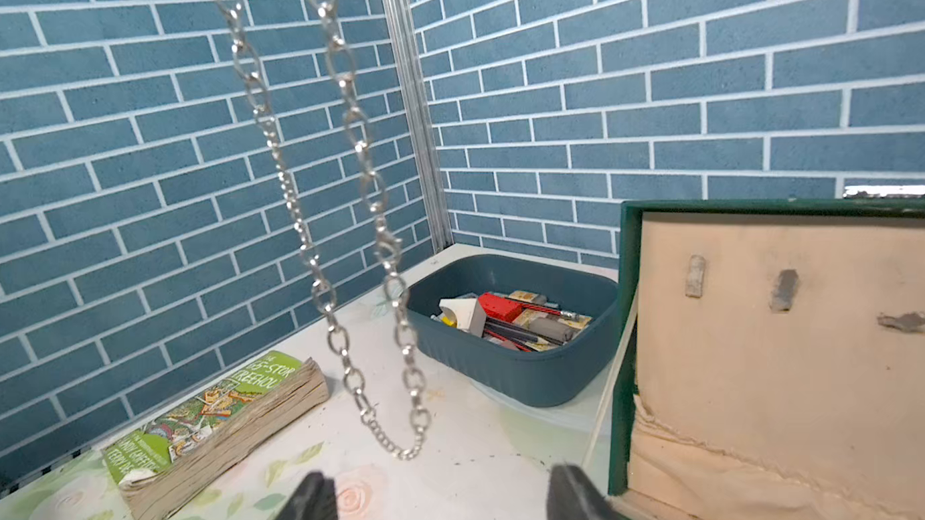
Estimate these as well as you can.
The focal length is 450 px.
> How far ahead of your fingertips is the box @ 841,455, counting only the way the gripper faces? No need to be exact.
8 centimeters along the approach axis.
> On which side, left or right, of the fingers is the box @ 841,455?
Pretty sure it's right.
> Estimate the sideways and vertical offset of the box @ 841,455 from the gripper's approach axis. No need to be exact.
The gripper should go 19 centimeters right and 10 centimeters down.
